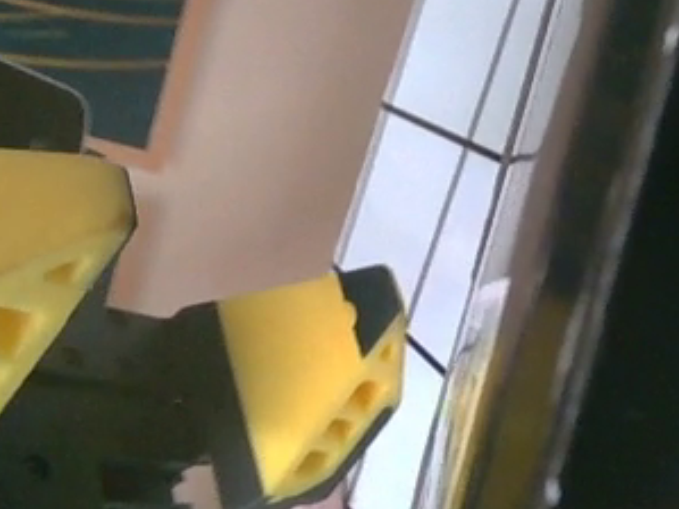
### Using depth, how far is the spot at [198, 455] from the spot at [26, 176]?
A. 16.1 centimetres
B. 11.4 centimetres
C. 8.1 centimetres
B

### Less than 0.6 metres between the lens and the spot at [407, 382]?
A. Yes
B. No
A

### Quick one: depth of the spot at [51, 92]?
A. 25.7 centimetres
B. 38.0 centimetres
A

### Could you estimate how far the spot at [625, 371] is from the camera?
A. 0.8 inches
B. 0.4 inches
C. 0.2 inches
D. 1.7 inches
D

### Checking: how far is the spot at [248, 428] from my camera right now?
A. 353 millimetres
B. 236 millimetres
B

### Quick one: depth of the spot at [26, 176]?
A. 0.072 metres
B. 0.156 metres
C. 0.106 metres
B

